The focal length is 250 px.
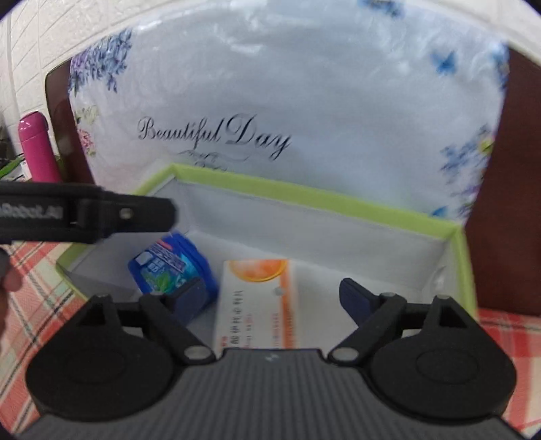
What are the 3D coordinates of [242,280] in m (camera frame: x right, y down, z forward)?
(-0.025, 0.052, 0.214)

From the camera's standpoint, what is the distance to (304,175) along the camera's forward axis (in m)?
0.196

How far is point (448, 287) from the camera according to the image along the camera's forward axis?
145 mm

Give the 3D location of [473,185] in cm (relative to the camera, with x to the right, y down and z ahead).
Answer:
(15.2, -2.7, 14.4)

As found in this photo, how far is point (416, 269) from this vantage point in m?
0.193

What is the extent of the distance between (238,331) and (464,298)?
6.35 inches

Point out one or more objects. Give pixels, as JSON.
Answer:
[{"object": "pink bottle", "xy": [37, 149]}]

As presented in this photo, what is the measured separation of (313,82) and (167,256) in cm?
17.0

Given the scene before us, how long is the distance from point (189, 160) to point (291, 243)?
128 millimetres

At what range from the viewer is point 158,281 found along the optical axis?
6.65 inches

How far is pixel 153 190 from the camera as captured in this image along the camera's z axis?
0.730 ft

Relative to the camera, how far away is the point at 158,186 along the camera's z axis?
0.228 m

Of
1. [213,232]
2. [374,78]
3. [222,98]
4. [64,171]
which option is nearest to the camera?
[374,78]

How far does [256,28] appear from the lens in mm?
140

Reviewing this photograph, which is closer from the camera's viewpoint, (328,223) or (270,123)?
(270,123)

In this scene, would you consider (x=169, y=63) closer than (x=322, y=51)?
No

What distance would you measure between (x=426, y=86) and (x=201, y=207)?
0.233 m

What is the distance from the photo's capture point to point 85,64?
0.668 feet
